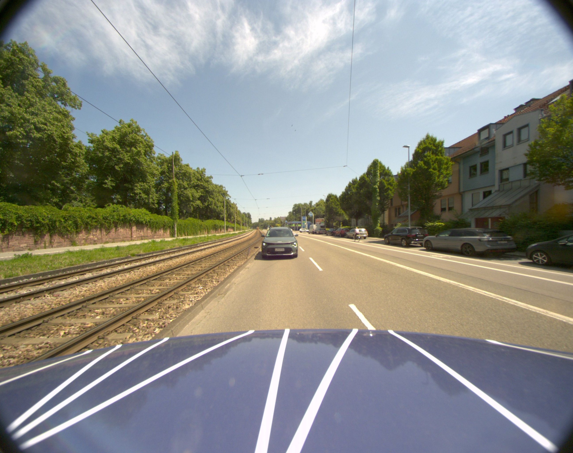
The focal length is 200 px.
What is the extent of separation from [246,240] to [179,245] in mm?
11037

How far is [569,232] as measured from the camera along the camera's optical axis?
11.5 metres

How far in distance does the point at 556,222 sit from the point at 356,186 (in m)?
23.6

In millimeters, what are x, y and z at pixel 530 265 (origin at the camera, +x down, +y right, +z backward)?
(1643, 10777, -8924)

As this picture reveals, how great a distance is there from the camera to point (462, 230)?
17.7m

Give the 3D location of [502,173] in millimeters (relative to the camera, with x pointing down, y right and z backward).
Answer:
(-4468, 17309, -16217)

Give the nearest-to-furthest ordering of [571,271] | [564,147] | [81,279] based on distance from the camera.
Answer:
[81,279] → [571,271] → [564,147]

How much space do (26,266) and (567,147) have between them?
80.1ft

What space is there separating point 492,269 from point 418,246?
10.2 meters

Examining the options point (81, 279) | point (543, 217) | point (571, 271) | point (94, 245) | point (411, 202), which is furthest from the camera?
point (411, 202)

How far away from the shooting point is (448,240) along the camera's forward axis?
12496 mm

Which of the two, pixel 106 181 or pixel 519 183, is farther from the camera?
pixel 106 181

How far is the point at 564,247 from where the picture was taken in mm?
7551

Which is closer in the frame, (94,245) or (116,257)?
(116,257)

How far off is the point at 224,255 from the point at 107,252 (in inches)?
252

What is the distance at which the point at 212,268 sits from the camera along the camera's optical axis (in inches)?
342

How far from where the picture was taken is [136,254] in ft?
37.4

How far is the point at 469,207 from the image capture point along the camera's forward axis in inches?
791

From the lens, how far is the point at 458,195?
21435 millimetres

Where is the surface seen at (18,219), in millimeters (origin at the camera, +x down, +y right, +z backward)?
(-530, -16000, -11945)

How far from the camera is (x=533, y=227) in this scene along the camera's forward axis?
10963mm

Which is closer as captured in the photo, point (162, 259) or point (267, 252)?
point (267, 252)

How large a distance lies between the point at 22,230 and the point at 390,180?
37.5 m
